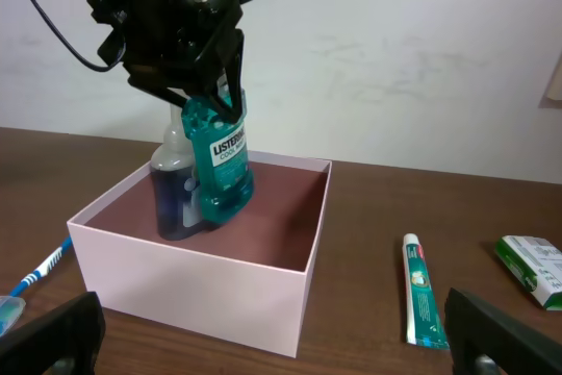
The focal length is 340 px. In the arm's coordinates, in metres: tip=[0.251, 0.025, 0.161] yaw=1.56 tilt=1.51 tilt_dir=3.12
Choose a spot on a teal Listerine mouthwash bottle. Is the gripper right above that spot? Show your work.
Teal Listerine mouthwash bottle: at (219, 156)
Spot straight below the gripper: below the image
Gap right in the image ≈ -0.045 m
Gap up in the image ≈ 0.238 m
Image right, in the arm's axes = (cos(yaw), sin(yaw)) = (cos(1.56), sin(1.56)) = (0.011, 1.000)
Image up, in the arm's axes = (-sin(yaw), cos(yaw)) = (-1.000, 0.011)
Move = gap right × image right + gap up × image up = -0.045 × (0.011, 1.000) + 0.238 × (-1.000, 0.011) = (-0.238, -0.042) m
New position = tip + move = (0.251, 0.025) + (-0.238, -0.042) = (0.013, -0.017) m
Distance to move = √((-0.238)² + (-0.042)²) = 0.242 m
Lined up (within 0.02 m)? 0.242 ≥ 0.02, so no
